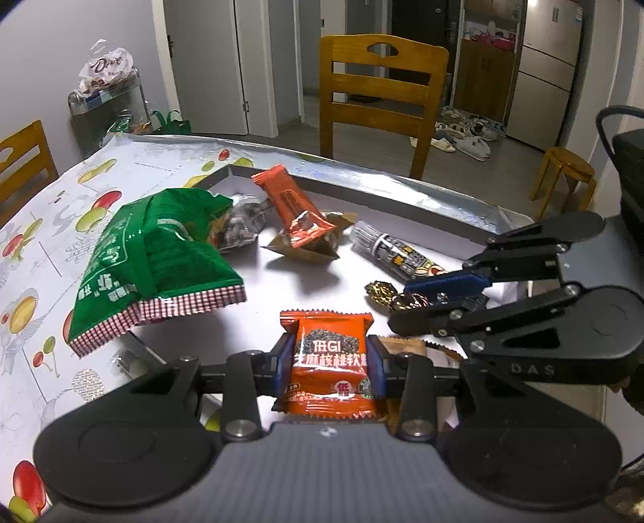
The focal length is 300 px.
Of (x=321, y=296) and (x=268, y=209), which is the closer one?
(x=321, y=296)

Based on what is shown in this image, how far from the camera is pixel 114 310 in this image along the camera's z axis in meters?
0.130

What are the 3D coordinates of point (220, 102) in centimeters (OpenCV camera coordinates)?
(-92.7, -144.1, 219.8)

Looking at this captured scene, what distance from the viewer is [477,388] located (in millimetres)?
75

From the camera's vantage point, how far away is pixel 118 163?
424 mm

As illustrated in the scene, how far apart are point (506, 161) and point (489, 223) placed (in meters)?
2.457

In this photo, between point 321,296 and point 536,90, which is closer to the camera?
point 321,296

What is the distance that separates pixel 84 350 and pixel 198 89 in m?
2.799

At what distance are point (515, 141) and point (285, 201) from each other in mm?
3298

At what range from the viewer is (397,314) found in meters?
0.176

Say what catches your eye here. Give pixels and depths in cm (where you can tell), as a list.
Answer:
- dark clear packet (242, 225)
- tube-shaped snack (399, 258): 21.7 cm
- long orange bar (294, 209): 21.7 cm
- tan packet (407, 346)
- shallow grey tray (382, 202): 24.0 cm
- fruit-print tablecloth (48, 225)

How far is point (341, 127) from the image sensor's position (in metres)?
2.383

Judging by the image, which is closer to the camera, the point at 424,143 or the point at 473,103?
the point at 424,143

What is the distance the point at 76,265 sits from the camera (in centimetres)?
25.1

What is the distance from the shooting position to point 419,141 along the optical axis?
89.1 centimetres

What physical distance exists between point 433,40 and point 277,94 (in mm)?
2281

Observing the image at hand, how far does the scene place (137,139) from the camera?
0.455 metres

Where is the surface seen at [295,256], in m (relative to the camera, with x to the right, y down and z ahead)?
(-0.025, -0.009, 0.234)
